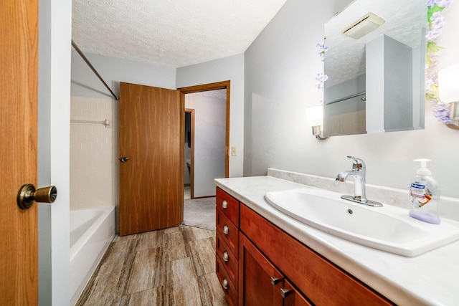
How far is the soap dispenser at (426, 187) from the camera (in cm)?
57.1
